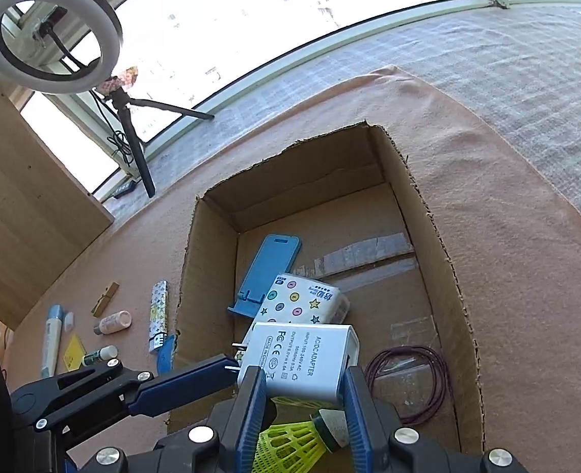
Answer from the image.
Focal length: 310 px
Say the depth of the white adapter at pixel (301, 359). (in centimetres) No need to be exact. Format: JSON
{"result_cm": 12}

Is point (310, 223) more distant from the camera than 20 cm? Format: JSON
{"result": true}

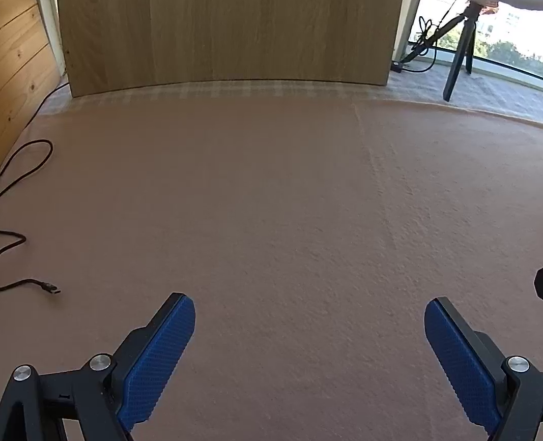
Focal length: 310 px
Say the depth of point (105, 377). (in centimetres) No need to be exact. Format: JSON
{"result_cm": 7}

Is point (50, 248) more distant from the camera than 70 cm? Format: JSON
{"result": false}

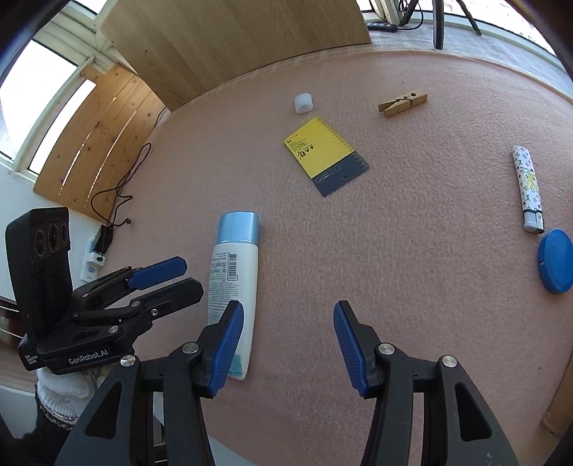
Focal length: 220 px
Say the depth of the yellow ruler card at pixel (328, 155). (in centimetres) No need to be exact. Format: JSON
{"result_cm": 19}

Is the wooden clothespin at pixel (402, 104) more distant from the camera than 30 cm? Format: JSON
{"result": false}

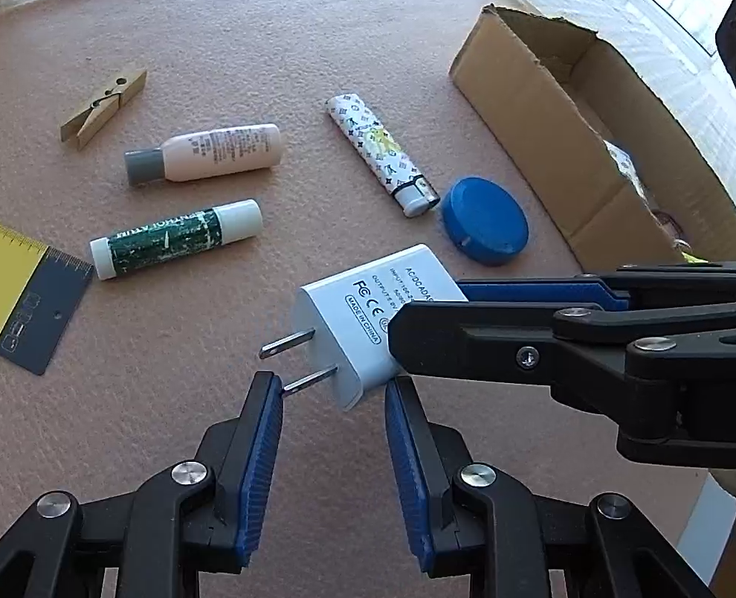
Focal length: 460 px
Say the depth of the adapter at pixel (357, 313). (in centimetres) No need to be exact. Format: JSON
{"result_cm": 13}

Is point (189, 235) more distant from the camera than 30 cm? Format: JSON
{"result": false}

